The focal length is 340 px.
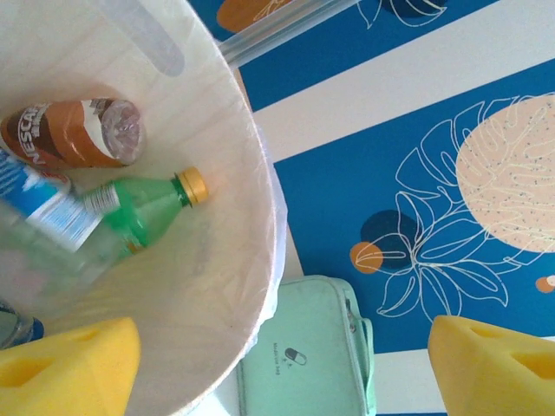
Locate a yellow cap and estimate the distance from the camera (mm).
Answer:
(192, 185), 282 mm

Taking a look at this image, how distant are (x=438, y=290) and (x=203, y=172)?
495 mm

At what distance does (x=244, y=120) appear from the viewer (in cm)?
27.6

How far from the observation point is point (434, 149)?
57.2 cm

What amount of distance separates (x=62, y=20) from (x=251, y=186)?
0.175 meters

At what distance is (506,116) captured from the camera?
1.725ft

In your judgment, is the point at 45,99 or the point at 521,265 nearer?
the point at 45,99

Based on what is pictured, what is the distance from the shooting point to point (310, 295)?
0.577 metres

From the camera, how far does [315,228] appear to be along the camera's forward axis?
2.207ft

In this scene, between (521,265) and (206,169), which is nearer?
(206,169)

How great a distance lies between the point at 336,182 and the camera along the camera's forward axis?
2.116 ft

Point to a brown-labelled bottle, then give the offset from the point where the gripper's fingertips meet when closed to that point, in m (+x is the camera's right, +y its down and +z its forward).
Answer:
(74,132), offset (-0.156, -0.092, 0.163)

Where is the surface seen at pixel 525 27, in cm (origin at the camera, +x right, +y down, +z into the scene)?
(36.6, -26.7, 50.0)

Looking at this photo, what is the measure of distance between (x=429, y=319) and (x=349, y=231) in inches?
8.32

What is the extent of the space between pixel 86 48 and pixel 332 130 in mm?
454

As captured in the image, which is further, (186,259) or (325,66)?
(325,66)

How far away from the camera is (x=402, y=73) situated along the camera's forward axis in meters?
0.573

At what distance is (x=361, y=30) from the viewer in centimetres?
58.7

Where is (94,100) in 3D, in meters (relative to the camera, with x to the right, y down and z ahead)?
(-0.148, -0.086, 0.272)

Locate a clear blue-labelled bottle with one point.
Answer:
(43,204)
